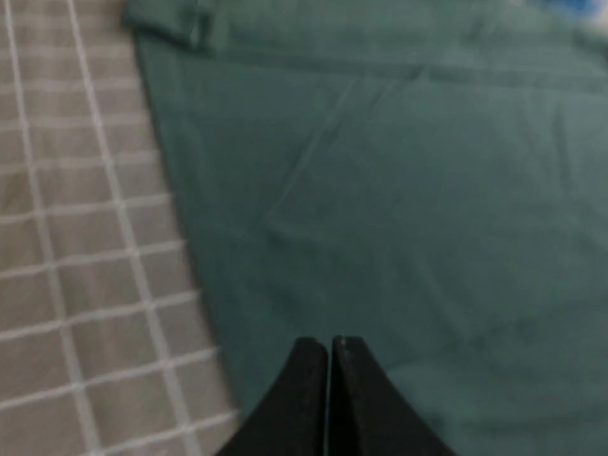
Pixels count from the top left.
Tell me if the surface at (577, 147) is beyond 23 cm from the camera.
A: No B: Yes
B
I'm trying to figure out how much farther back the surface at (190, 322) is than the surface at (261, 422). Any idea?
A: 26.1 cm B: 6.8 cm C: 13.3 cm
A
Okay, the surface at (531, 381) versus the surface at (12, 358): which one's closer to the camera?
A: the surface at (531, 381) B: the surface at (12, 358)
B
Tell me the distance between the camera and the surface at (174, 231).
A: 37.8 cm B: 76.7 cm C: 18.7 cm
A
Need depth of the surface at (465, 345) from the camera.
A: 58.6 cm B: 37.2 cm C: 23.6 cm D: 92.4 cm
B
